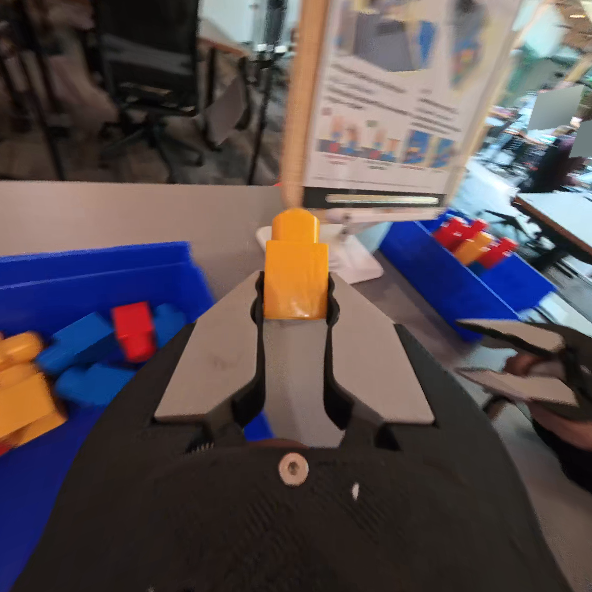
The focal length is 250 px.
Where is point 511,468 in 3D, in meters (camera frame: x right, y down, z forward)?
(0.046, 0.037, 0.054)

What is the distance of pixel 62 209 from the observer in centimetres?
35.4

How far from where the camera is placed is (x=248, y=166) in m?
2.192

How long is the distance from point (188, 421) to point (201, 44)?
2207 mm

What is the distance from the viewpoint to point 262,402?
78 millimetres

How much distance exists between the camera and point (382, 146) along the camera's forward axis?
28.6 cm

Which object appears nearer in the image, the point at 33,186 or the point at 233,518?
the point at 233,518

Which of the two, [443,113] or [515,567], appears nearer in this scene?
[515,567]

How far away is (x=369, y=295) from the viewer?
17.85 inches

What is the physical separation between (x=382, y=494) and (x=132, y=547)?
43 millimetres

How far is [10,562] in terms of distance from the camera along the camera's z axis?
0.167 meters

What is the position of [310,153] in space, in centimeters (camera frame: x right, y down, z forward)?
(1.4, -13.9, 24.2)

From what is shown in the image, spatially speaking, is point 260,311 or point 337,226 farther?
point 337,226

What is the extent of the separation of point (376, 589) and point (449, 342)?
483 millimetres

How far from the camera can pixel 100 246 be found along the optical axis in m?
0.338

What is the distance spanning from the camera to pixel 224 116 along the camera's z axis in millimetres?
1965

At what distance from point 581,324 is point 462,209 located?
3.293 metres

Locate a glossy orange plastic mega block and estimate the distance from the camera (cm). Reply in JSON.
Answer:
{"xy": [296, 281], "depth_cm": 12.1}
